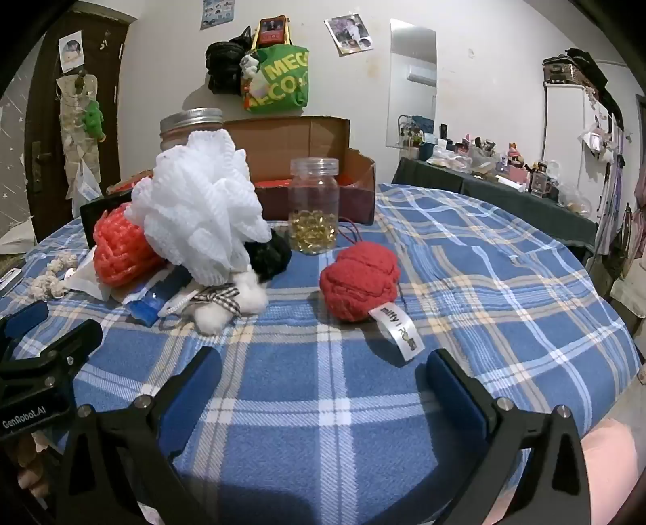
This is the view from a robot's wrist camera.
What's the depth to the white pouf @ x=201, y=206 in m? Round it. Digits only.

0.11

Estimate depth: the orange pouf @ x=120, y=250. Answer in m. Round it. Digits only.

0.12

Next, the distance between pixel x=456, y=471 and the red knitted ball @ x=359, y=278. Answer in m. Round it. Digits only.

0.10

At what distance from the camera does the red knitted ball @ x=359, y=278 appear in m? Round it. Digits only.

0.13

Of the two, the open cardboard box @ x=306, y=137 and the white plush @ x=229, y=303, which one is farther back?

open cardboard box

